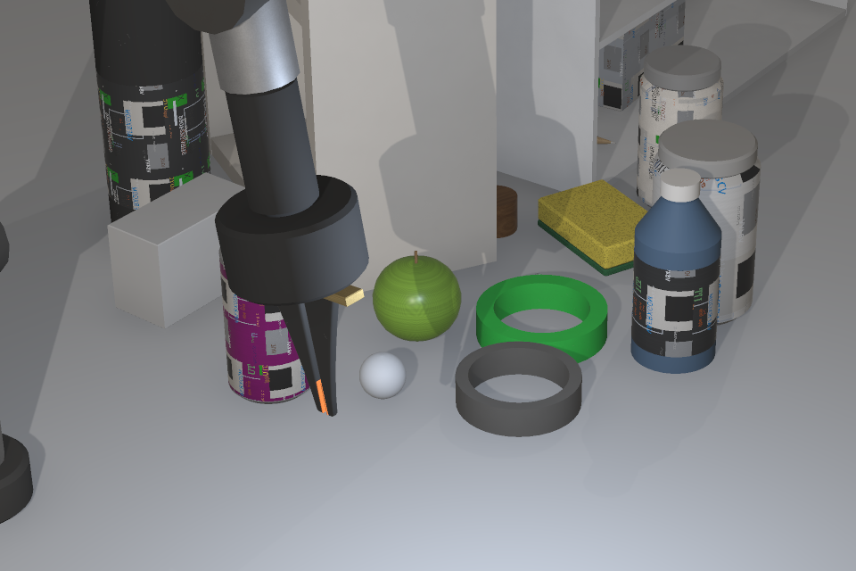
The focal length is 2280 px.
[request] How far is it from the ball seen at (382, 375) over to the box seen at (170, 252) in feet? Number only.
[reply] 0.7
[request] If I'm looking through this camera, how far away is the ball seen at (382, 375) in feet? Number only.
[reply] 5.6
[request] Does the sponge seen at (593, 224) lie beyond 3 ft of the camera?
[reply] yes
[request] depth from camera for the box seen at (170, 252)
Report lengths in feet. Number only.
[reply] 5.9
